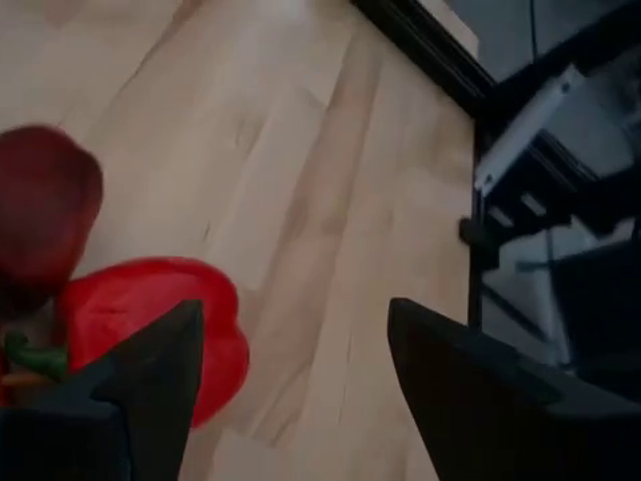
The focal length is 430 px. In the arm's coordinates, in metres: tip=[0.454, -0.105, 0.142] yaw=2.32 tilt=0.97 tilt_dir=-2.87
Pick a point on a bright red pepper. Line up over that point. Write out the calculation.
Bright red pepper: at (135, 297)
Going straight down, the gripper lands at: (127, 390)
Offset right in the picture ≈ -0.023 m
Offset up in the picture ≈ 0.020 m
Picture right, in the arm's axes = (cos(yaw), sin(yaw)) = (cos(2.32), sin(2.32)) = (-0.681, 0.732)
Picture up, in the arm's axes = (-sin(yaw), cos(yaw)) = (-0.732, -0.681)
Move = offset right · picture right + offset up · picture up = -0.023 · (-0.681, 0.732) + 0.020 · (-0.732, -0.681) = (0.001, -0.030) m
Goal = tip + move = (0.454, -0.105) + (0.001, -0.030) = (0.455, -0.135) m
Length of the move = √(0.001² + (-0.030)²) = 0.030 m
Already lined up (within 0.02 m)? 0.030 ≥ 0.02, so no
